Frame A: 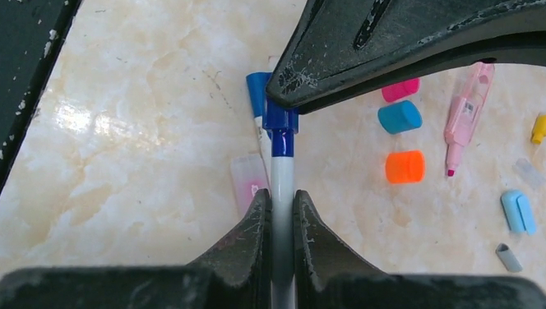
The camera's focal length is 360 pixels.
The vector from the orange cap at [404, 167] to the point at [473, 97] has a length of 4.6 inches.
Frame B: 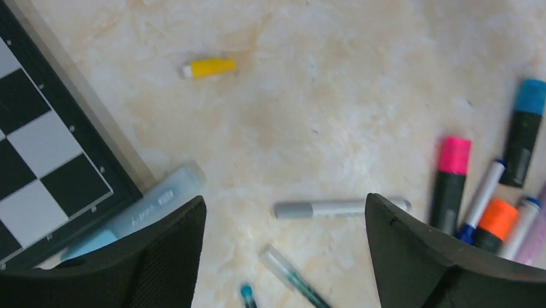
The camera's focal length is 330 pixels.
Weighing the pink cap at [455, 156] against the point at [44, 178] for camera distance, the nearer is the point at [44, 178].
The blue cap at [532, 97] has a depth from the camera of 11.8 inches.
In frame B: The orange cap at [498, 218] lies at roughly 11.7 inches from the camera.
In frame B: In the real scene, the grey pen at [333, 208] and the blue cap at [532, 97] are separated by 8.7 inches, point to point.
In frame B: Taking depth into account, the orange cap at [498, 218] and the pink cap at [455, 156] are 3.0 inches apart.
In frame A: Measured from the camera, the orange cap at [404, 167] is 11.1 inches away.
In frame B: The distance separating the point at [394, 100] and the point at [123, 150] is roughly 9.3 inches.
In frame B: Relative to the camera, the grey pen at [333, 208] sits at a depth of 11.1 inches.
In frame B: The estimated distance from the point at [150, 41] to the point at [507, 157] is 13.4 inches.
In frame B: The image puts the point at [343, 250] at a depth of 11.5 inches.
